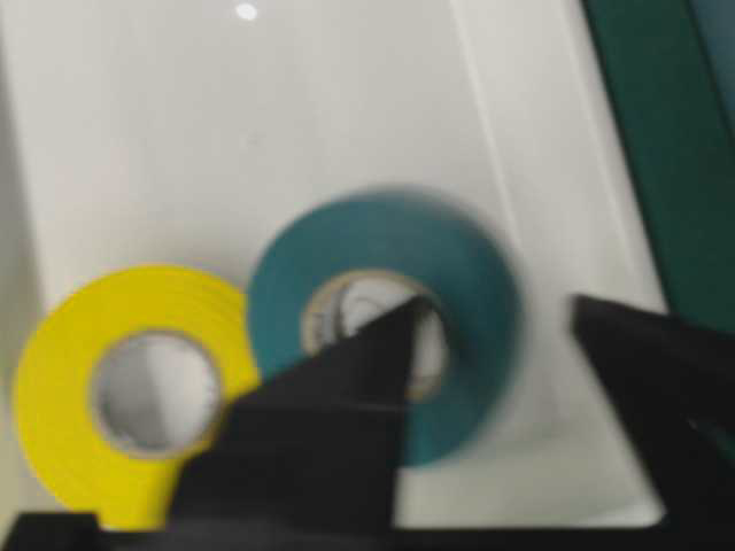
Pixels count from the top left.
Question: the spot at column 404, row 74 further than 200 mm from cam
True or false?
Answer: true

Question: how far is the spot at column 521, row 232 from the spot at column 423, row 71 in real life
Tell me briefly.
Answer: About 69 mm, straight-line.

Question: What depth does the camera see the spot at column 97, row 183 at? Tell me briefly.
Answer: Looks like 236 mm.

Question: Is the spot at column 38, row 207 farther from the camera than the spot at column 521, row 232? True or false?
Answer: false

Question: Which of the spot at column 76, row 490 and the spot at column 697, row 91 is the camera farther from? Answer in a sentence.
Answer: The spot at column 697, row 91 is the farther one.

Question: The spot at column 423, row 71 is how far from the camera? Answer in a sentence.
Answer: It's roughly 271 mm from the lens.

